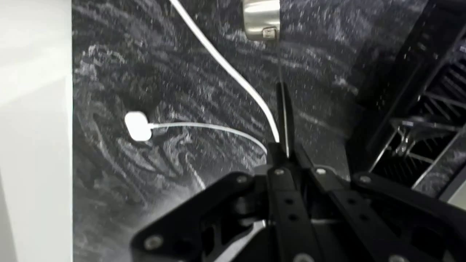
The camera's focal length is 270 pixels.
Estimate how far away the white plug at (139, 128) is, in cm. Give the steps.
True size ≈ 6.7 cm
Endpoints: (132, 111), (144, 141)
Size in the image = sqrt((144 - 132)^2 + (141 - 111)^2) = 32 px
Depth = focal length * true size / size in the image = 270 * 6.7 / 32 = 56.5 cm
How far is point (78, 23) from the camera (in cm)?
45.1
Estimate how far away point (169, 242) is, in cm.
8.4
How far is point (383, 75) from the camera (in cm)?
37.5
